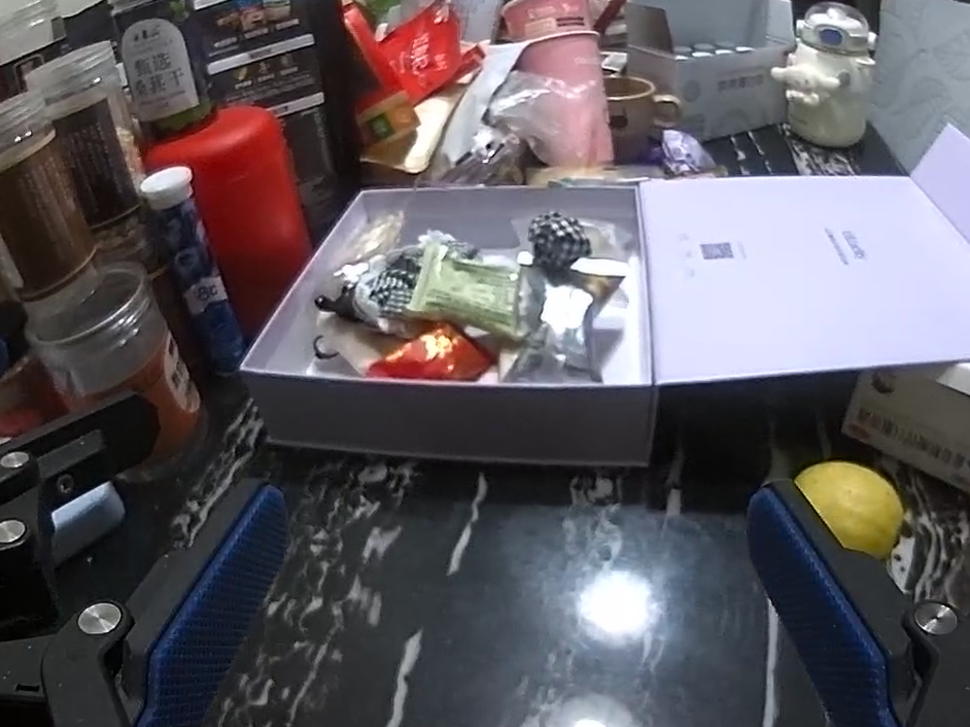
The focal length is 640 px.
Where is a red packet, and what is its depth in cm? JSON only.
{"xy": [435, 364], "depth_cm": 36.0}
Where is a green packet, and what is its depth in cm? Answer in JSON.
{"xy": [470, 289], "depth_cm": 39.6}
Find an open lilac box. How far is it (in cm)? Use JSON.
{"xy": [459, 416], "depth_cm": 31.9}
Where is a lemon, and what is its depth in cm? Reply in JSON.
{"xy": [847, 509], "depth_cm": 23.2}
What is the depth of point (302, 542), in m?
0.299
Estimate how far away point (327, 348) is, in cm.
40.4
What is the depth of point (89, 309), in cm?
29.4
